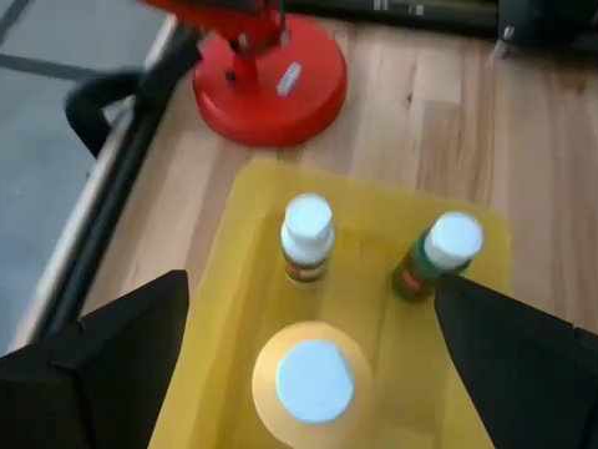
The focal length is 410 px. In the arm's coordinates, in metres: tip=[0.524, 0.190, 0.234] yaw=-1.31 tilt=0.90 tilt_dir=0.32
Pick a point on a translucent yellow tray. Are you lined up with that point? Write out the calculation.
Translucent yellow tray: pixel (248, 301)
Going straight down, the gripper lands at: (315, 338)
Offset right in the picture ≈ -0.047 m
Offset up in the picture ≈ 0.076 m
Picture right, in the arm's axes = (cos(yaw), sin(yaw)) = (cos(-1.31), sin(-1.31)) = (0.258, -0.966)
Picture up, in the arm's axes = (-sin(yaw), cos(yaw)) = (0.966, 0.258)
Move = offset right × picture right + offset up × picture up = -0.047 × (0.258, -0.966) + 0.076 × (0.966, 0.258) = (0.061, 0.065) m
Goal = tip + move = (0.524, 0.190) + (0.061, 0.065) = (0.585, 0.255) m
Distance to move = √(0.061² + 0.065²) = 0.089 m
Lined up (within 0.02 m)? 0.089 ≥ 0.02, so no
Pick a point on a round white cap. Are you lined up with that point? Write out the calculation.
Round white cap: pixel (315, 381)
Going straight down, the gripper lands at: (315, 338)
Offset right in the picture ≈ 0.000 m
Offset up in the picture ≈ -0.013 m
Picture right, in the arm's axes = (cos(yaw), sin(yaw)) = (cos(-1.31), sin(-1.31)) = (0.258, -0.966)
Picture up, in the arm's axes = (-sin(yaw), cos(yaw)) = (0.966, 0.258)
Move = offset right × picture right + offset up × picture up = 0.000 × (0.258, -0.966) + (-0.013) × (0.966, 0.258) = (-0.013, -0.003) m
Goal = tip + move = (0.524, 0.190) + (-0.013, -0.003) = (0.511, 0.187) m
Distance to move = √((-0.013)² + (-0.003)²) = 0.013 m
Lined up (within 0.02 m)? 0.013 < 0.02, so yes
